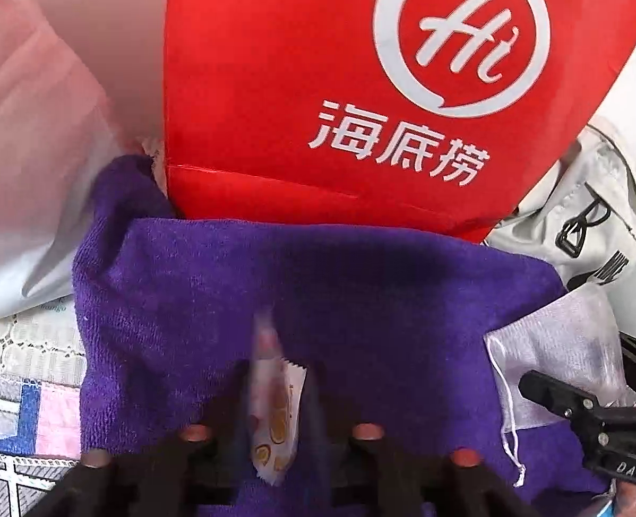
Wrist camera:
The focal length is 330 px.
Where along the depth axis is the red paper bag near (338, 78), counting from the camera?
~11.5 cm
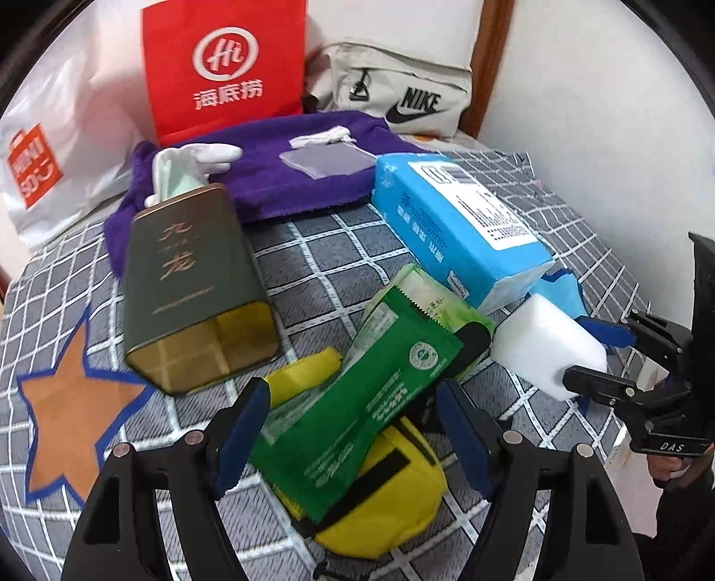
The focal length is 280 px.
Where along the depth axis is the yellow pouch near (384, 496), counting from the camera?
~10.1 cm
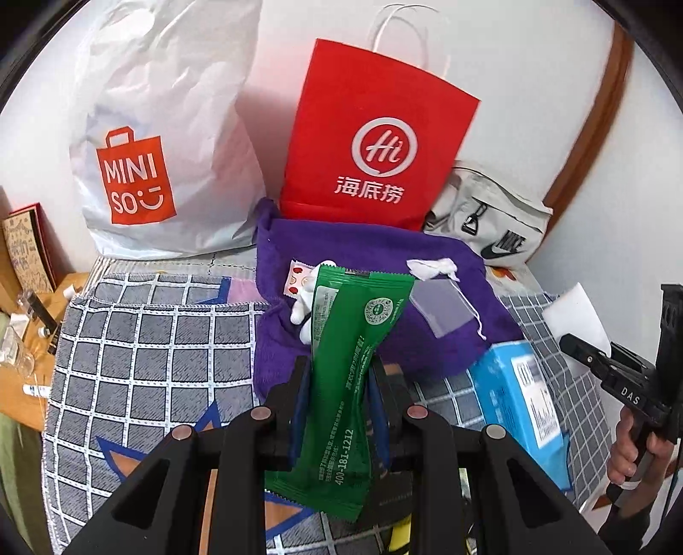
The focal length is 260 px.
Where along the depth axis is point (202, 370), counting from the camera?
~21.5 cm
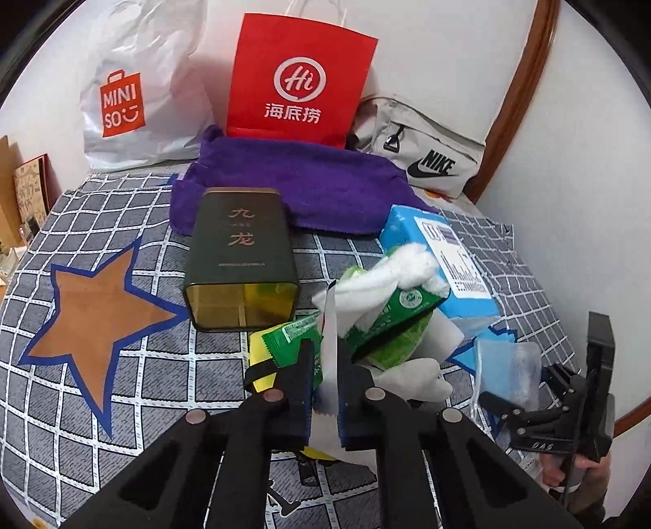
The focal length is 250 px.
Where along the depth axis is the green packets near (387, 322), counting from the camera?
~15.5 cm
